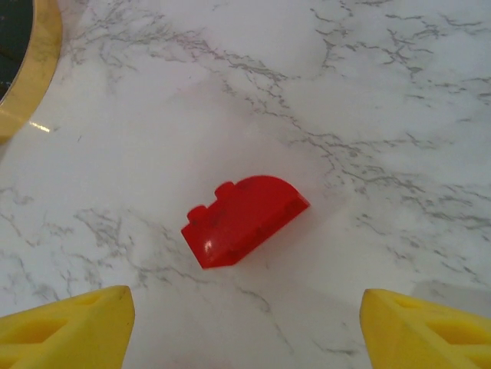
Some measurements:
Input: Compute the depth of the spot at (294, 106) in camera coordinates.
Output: Approximately 150 mm.
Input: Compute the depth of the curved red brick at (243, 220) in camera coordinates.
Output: Approximately 115 mm.
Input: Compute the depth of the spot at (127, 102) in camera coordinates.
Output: Approximately 189 mm.
